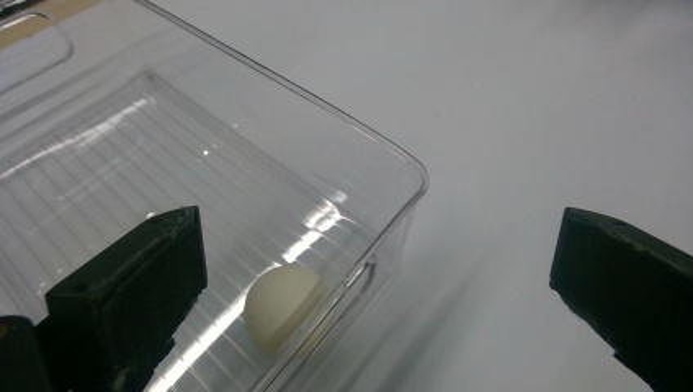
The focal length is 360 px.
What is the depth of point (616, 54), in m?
0.293
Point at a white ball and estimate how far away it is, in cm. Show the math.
Position in the image: (290, 289)
Endpoints: (251, 335), (308, 268)
Span in pixels = √((308 - 251)² + (335 - 268)²) = 88 px
Actual span ≈ 4.0 cm
Distance from the camera = focal length · actual span / span in pixels = 360 · 4.0 / 88 = 16.4 cm
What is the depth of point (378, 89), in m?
0.276
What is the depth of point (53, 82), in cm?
28.6
